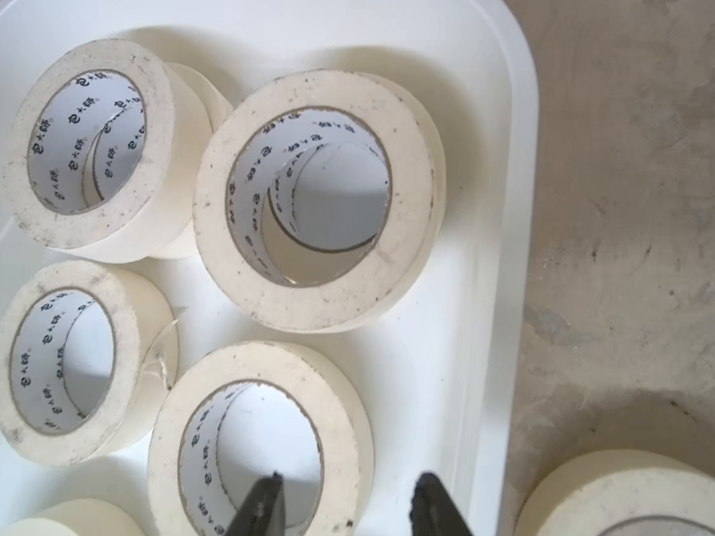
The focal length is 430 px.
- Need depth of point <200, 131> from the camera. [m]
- 0.235 m.
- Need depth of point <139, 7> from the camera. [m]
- 0.246 m.
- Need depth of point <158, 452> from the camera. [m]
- 0.229 m.
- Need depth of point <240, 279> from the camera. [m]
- 0.195 m.
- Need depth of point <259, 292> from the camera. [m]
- 0.193 m.
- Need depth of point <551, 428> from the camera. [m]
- 0.226 m.
